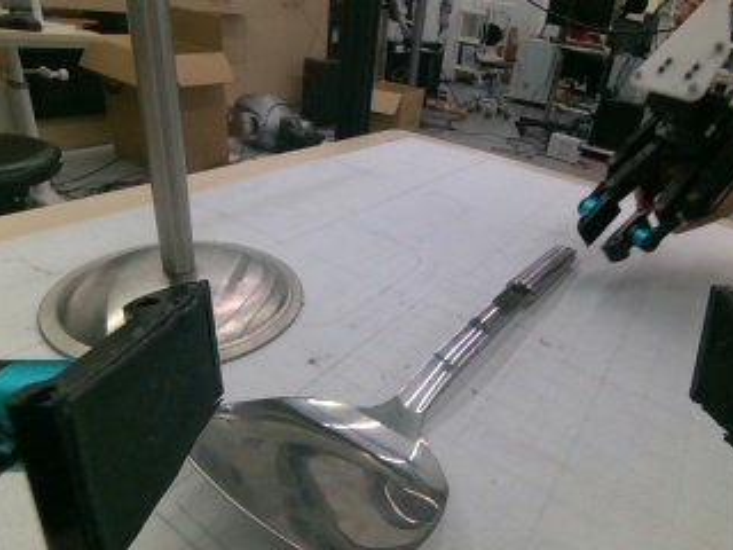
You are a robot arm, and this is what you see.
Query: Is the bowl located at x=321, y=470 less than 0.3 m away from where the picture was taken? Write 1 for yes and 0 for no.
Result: 1
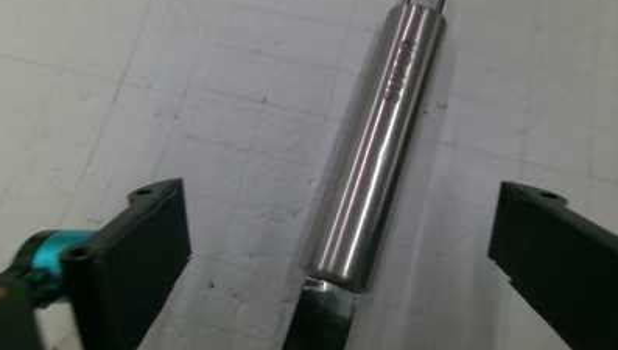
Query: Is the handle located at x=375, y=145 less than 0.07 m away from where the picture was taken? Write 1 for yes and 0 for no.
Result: 0
